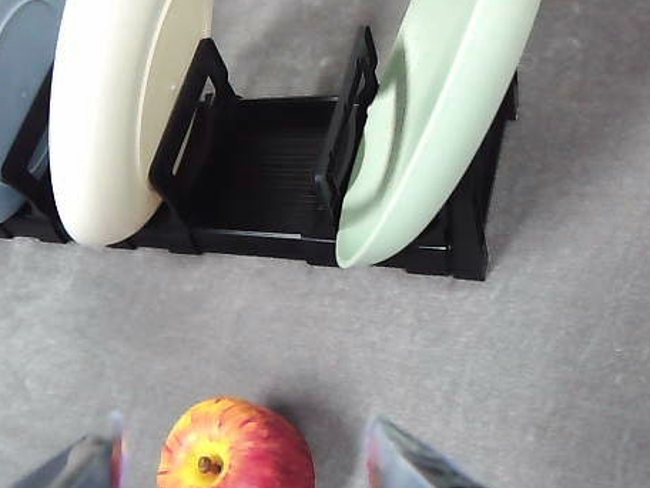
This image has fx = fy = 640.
Would you say the rack at <265, 171> sits to the left of the gripper?
no

Imagine the robot picked up the apple and placed it at the rack at <265, 171>. Would it have moved the object closer to the camera or farther from the camera?
farther

Is the rack at <265, 171> down or up from the apple, going by the image?
up

